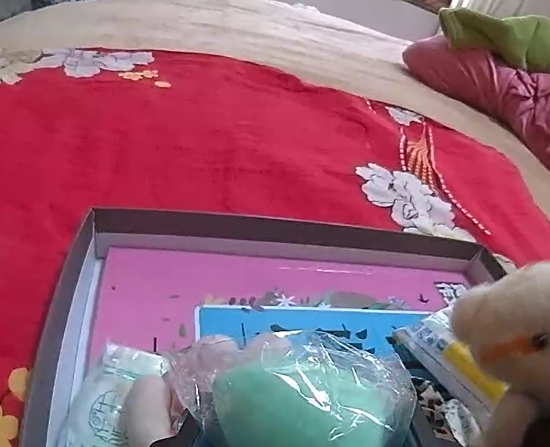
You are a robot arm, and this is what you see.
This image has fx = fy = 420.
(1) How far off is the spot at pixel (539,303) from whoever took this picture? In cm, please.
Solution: 12 cm
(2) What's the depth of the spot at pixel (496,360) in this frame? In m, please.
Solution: 0.12 m
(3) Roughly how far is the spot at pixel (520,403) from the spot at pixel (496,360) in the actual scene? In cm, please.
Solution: 2 cm
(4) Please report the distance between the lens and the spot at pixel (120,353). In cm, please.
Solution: 17 cm
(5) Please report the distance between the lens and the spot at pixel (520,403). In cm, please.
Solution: 12 cm
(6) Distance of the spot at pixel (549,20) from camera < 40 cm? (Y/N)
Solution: N
